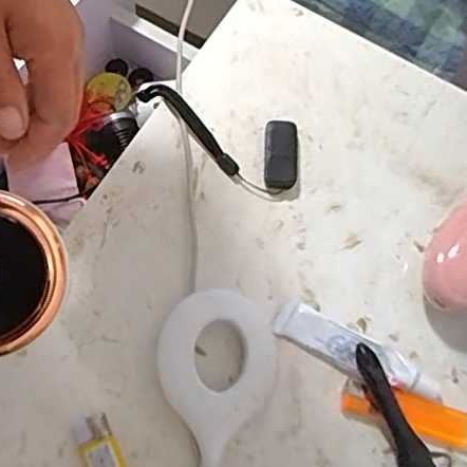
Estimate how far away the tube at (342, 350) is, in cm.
41.2
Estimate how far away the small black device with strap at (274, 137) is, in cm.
48.4
